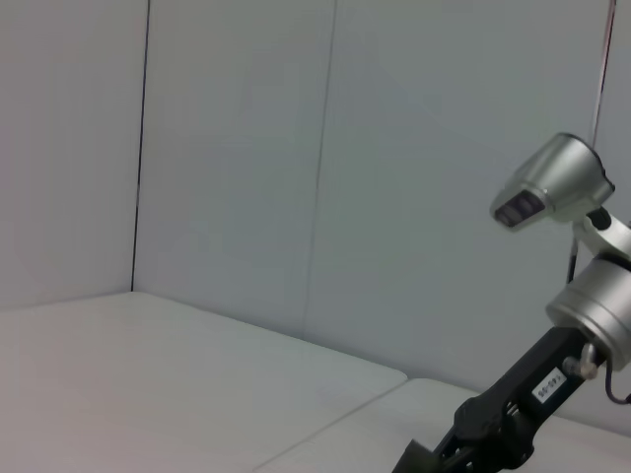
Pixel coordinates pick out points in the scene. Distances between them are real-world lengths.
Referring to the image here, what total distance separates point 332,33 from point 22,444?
651 mm

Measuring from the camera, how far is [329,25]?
872 mm

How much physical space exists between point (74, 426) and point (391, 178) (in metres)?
0.50

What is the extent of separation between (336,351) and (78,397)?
0.38 metres

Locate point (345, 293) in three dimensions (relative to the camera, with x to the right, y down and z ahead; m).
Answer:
(0.055, 0.080, 0.888)

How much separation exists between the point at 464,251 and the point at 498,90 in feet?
0.68

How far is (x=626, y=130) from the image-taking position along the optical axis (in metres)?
0.69

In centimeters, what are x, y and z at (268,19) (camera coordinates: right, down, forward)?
(-6.1, -33.7, 92.4)

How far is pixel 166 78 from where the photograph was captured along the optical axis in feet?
3.40

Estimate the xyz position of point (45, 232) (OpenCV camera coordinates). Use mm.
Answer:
(-409, -12, 944)

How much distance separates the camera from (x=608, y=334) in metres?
0.48

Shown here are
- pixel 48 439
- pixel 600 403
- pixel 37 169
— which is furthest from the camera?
pixel 37 169

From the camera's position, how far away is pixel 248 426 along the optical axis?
0.62 m

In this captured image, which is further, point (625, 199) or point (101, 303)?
point (101, 303)

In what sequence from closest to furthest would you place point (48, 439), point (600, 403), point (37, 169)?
point (48, 439)
point (600, 403)
point (37, 169)

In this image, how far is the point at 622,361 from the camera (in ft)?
1.57

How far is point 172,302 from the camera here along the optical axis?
3.485 ft

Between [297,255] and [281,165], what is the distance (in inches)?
5.64

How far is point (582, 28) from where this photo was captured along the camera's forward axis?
0.70 m

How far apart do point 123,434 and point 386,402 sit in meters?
0.30

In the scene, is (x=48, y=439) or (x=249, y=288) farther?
(x=249, y=288)

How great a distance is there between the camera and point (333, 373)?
0.80 metres
